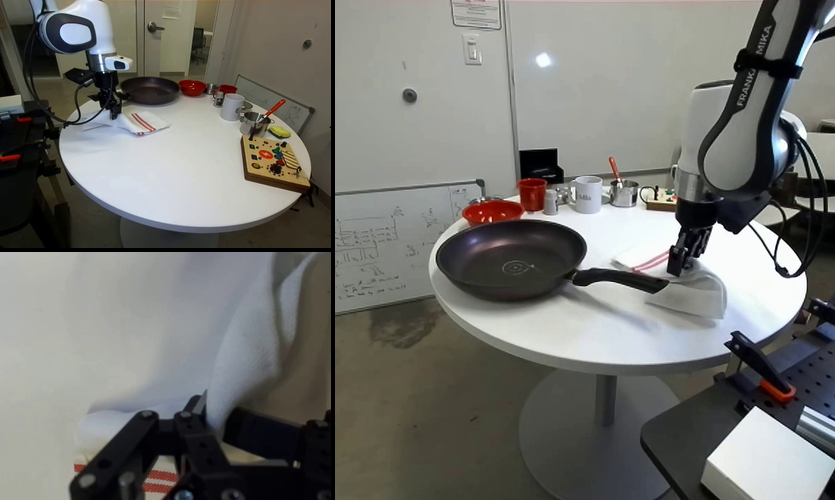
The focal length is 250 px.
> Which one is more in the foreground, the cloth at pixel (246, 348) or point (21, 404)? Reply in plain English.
Of point (21, 404) and the cloth at pixel (246, 348), the one nearer the lens is the cloth at pixel (246, 348).
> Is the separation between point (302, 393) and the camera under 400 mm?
yes
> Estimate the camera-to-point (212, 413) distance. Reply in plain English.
The distance from the camera to point (212, 413) is 137 mm.
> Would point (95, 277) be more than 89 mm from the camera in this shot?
yes
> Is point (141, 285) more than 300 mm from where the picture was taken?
no
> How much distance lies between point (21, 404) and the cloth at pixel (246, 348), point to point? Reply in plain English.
Going straight from point (21, 404) to the cloth at pixel (246, 348) covers 195 mm.
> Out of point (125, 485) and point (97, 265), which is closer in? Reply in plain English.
Comparing point (125, 485) and point (97, 265), the smaller distance from the camera belongs to point (125, 485).
